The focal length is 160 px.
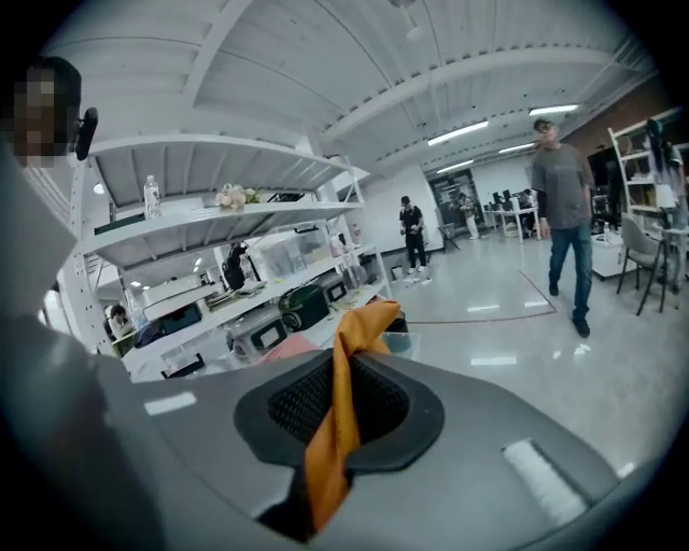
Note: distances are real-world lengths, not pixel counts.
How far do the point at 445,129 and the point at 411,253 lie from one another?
282.8 centimetres

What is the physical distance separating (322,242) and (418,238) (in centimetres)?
273.3

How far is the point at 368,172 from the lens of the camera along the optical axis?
11.903 feet

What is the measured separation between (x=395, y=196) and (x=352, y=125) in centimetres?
300.9

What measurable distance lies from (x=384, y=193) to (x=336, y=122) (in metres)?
3.019

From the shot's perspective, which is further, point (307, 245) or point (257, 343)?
point (307, 245)

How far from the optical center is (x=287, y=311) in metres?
1.040

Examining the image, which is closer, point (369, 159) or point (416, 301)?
point (416, 301)

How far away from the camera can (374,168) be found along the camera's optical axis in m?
3.636

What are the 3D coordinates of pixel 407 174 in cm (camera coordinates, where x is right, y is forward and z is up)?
(181.6, 422.5, 274.7)

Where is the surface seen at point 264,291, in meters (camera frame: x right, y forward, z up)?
(-0.376, 0.703, -0.105)

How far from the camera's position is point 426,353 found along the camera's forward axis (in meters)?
1.252

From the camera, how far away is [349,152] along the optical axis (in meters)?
2.846

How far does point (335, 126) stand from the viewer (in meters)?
1.939

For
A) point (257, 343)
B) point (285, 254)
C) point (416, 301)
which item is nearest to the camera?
point (257, 343)

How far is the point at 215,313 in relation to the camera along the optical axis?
1.727 feet

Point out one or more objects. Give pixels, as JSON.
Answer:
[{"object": "orange fabric", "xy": [341, 387]}]

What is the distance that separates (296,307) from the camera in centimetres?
103.2
